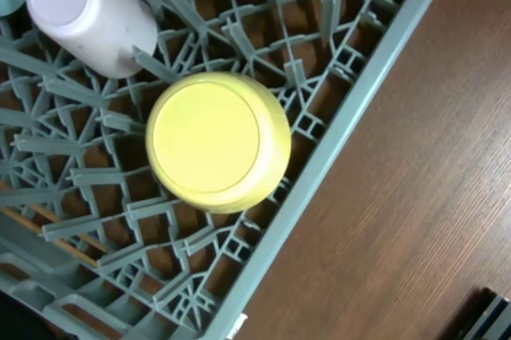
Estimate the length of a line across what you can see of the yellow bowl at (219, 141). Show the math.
True size: about 11.3 cm
Opposite edges: (145, 143), (291, 143)
Size in the image = 291 - 145 = 146 px
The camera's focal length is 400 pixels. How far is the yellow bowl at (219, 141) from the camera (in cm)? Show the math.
Depth = focal length * true size / size in the image = 400 * 11.3 / 146 = 31.0 cm
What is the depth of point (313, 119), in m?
0.356
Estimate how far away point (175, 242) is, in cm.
38.4
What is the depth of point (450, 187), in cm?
36.8
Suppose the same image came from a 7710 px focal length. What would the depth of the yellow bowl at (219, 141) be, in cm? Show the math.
Depth = focal length * true size / size in the image = 7710 * 11.3 / 146 = 596.7 cm
